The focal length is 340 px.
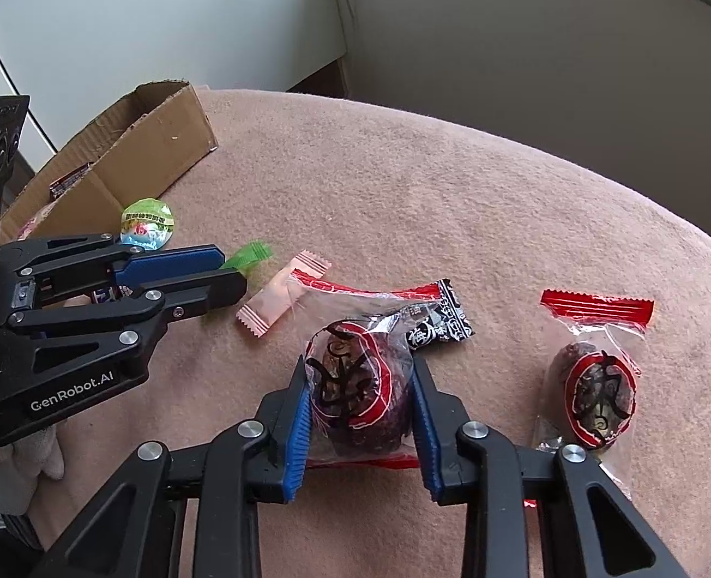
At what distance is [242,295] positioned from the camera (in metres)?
0.155

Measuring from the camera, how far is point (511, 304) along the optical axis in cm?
13.6

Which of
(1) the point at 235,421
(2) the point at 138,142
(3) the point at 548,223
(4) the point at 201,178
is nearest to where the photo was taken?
(1) the point at 235,421

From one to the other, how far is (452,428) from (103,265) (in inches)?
6.43

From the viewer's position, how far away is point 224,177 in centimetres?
22.0

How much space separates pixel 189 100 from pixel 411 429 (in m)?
0.257

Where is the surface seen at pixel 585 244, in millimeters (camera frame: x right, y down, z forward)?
(119, -22, 143)

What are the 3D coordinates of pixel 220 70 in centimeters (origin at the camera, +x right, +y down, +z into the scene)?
(-22.2, -35.6, 43.2)

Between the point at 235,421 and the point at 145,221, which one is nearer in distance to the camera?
the point at 235,421

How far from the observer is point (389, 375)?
0.095 m

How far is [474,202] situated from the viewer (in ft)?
0.553

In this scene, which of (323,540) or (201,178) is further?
(201,178)

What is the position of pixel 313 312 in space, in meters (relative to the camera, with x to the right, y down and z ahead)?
(-0.019, 0.010, 0.149)

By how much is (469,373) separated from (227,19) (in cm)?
58.9

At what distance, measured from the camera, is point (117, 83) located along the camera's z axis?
1.000 feet

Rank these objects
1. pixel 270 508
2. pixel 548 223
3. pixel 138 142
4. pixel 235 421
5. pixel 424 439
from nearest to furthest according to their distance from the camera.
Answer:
pixel 424 439 < pixel 270 508 < pixel 235 421 < pixel 548 223 < pixel 138 142

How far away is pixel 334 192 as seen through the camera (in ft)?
0.620

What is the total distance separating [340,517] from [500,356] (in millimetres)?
88

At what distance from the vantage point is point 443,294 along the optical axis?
138 millimetres

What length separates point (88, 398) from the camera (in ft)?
0.252

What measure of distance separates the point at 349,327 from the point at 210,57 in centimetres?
53.6

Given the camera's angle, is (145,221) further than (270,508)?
Yes
